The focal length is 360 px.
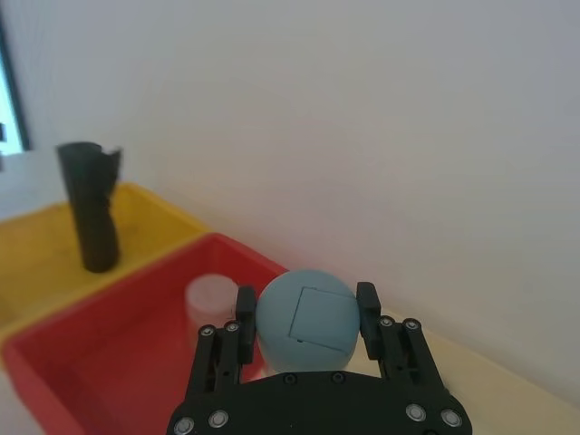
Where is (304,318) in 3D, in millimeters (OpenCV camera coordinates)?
(6, 45, 157)

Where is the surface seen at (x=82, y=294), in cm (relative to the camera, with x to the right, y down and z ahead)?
(-19.6, 7.4, 33.4)

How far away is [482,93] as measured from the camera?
29.1 centimetres

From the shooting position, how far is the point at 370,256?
405mm

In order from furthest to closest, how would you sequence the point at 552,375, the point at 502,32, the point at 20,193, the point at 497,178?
the point at 20,193 > the point at 552,375 > the point at 497,178 > the point at 502,32

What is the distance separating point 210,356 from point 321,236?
0.309 metres

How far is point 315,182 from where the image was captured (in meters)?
0.413

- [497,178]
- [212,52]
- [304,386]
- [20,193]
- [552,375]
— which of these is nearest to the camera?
[304,386]

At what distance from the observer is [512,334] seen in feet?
1.127

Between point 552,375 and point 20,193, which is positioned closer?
point 552,375

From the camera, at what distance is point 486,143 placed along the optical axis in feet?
0.990

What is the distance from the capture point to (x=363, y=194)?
0.383m

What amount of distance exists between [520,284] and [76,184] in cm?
45.7

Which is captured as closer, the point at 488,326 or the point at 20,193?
the point at 488,326

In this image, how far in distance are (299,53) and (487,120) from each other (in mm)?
194

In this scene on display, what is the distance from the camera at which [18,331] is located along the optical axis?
0.954ft

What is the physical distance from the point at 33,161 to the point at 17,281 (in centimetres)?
36.6

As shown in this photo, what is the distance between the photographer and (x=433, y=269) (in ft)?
1.205

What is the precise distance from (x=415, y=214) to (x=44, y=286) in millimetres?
431

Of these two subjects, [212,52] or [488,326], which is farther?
[212,52]

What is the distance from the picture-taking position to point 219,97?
1.483ft

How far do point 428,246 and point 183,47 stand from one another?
385mm

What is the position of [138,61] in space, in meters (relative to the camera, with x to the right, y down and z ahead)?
(-0.222, -0.227, 0.518)
